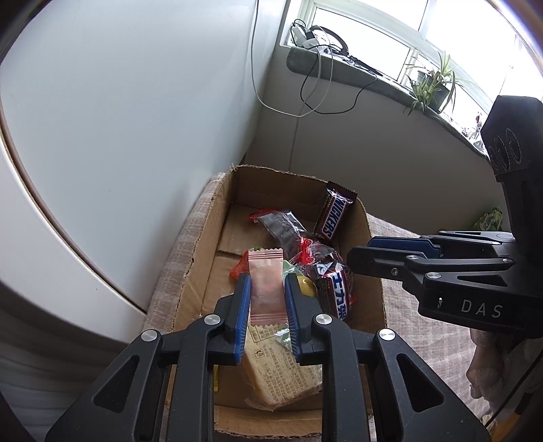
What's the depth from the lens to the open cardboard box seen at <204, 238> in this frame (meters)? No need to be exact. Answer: Maybe 0.18 meters.
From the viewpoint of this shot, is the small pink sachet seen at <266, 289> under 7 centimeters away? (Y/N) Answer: N
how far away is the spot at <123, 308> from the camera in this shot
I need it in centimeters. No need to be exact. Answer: Looks like 14 centimeters.
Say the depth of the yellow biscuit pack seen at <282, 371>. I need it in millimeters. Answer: Looks like 133 millimeters.
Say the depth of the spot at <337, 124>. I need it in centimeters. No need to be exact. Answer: 56 centimeters.
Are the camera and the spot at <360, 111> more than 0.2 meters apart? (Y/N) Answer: Y
